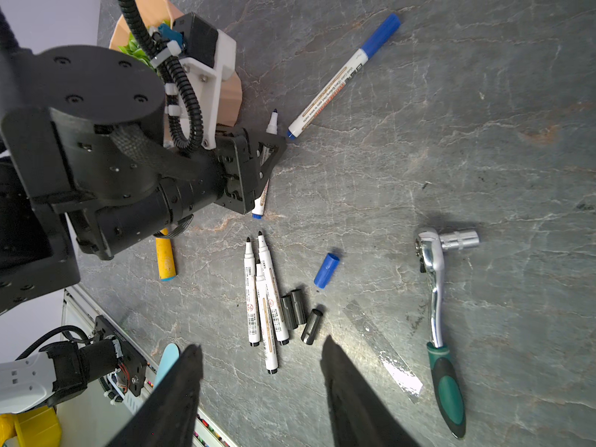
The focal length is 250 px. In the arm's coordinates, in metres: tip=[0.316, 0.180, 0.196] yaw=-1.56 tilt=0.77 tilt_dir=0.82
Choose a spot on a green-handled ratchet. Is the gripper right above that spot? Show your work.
Green-handled ratchet: pixel (433, 243)
Spot straight below the gripper: (367, 274)
Gap right in the picture ≈ 0.053 m
Gap up in the picture ≈ 0.032 m
Picture right, in the arm's axes = (cos(yaw), sin(yaw)) = (cos(-1.56), sin(-1.56)) = (0.011, -1.000)
Picture up, in the arm's axes = (-sin(yaw), cos(yaw)) = (1.000, 0.011)
Move = gap right × picture right + gap up × picture up = 0.053 × (0.011, -1.000) + 0.032 × (1.000, 0.011) = (0.033, -0.053) m
New position = tip + move = (0.316, 0.180) + (0.033, -0.053) = (0.349, 0.127) m
Length of the move = √(0.033² + (-0.053)²) = 0.062 m
Lined up (within 0.02 m)? 0.062 ≥ 0.02, so no
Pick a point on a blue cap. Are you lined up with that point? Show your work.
Blue cap: pixel (331, 261)
Spot straight below the gripper: (367, 274)
Gap right in the picture ≈ -0.032 m
Gap up in the picture ≈ 0.011 m
Picture right, in the arm's axes = (cos(yaw), sin(yaw)) = (cos(-1.56), sin(-1.56)) = (0.011, -1.000)
Picture up, in the arm's axes = (-sin(yaw), cos(yaw)) = (1.000, 0.011)
Move = gap right × picture right + gap up × picture up = -0.032 × (0.011, -1.000) + 0.011 × (1.000, 0.011) = (0.011, 0.032) m
New position = tip + move = (0.316, 0.180) + (0.011, 0.032) = (0.327, 0.212) m
Length of the move = √(0.011² + 0.032²) = 0.034 m
Lined up (within 0.02 m)? 0.034 ≥ 0.02, so no
